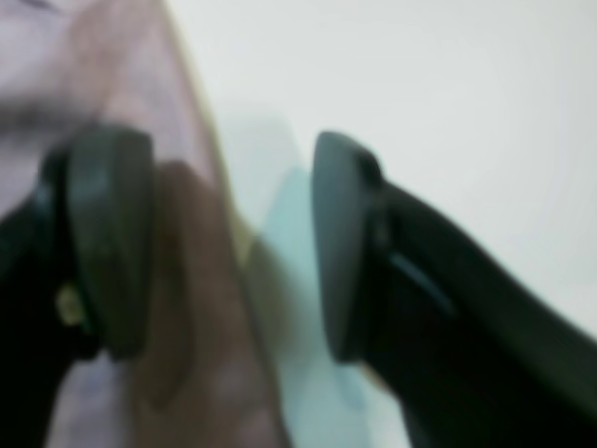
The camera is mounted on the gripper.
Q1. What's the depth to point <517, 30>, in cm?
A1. about 12.4 centimetres

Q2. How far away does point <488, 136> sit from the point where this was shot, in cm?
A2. about 11.9 centimetres

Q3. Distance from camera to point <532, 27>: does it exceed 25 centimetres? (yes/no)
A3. no

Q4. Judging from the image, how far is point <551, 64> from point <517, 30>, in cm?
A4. about 1.0 centimetres

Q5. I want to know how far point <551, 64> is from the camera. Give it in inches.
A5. about 4.8 inches

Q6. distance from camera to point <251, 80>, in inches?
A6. about 4.7 inches

